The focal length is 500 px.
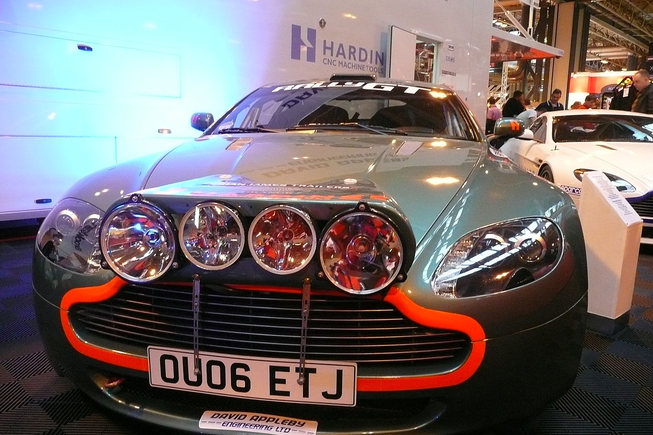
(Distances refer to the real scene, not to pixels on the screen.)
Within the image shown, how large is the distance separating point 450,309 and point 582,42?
20652 mm

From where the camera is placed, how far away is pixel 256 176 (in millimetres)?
1464

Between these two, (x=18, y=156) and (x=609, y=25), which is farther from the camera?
(x=609, y=25)

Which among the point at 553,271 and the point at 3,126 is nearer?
the point at 553,271

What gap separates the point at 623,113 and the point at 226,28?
13.3 feet

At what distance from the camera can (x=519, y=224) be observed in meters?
1.31

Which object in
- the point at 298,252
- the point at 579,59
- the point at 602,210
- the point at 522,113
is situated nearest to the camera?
the point at 298,252

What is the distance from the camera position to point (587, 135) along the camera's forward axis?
488cm

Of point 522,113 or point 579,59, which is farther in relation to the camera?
point 579,59

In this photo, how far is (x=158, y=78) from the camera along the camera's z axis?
13.3 feet

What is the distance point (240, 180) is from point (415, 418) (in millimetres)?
719

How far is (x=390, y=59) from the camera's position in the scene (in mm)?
5777

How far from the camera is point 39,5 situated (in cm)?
339

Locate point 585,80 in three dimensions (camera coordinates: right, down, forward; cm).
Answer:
(913, -481, 1752)

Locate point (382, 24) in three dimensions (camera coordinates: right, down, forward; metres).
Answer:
(0.64, -2.22, 5.72)

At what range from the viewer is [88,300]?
128 cm

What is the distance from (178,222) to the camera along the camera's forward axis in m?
1.11

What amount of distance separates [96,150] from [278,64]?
1.87 meters

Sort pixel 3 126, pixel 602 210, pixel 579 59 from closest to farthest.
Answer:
pixel 602 210 → pixel 3 126 → pixel 579 59

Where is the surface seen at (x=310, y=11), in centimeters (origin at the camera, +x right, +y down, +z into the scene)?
(-15, -205, 495)

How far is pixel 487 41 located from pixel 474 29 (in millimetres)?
500

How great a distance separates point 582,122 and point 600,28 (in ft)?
69.0

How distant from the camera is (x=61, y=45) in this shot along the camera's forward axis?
3551 mm
